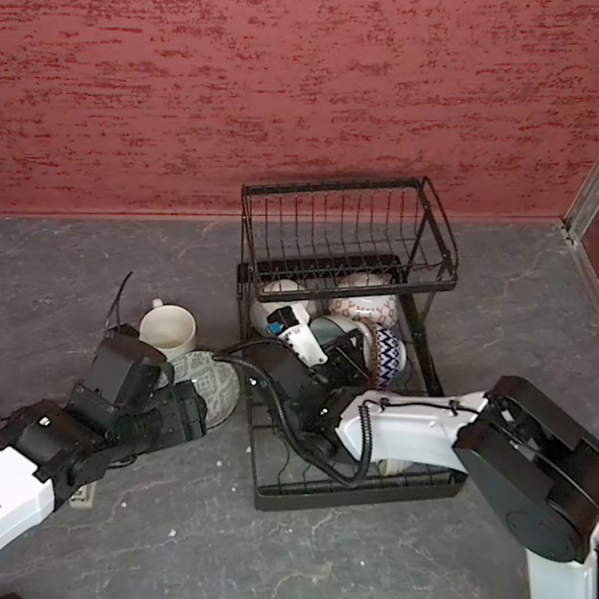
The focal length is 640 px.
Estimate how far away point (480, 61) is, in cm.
101.1
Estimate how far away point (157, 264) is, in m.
1.17
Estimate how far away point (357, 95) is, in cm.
105.2
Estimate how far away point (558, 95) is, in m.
1.07
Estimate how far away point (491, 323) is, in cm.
109.3
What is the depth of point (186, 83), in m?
1.04
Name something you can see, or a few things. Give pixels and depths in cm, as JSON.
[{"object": "blue triangle pattern bowl", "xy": [375, 311], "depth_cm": 102.6}, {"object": "white ceramic mug", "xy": [170, 327], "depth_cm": 99.9}, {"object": "black wire dish rack", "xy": [333, 238], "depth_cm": 94.0}]
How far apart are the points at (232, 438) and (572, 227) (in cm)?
81.3
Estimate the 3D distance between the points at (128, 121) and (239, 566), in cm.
72.0
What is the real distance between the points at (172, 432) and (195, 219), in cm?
62.3
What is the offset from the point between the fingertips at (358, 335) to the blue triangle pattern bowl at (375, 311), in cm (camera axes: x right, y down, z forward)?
4.5, -3.1, 10.0
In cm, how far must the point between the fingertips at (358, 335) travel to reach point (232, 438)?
24.2
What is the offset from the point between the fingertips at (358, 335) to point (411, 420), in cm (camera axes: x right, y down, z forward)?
-0.6, 5.3, -31.7
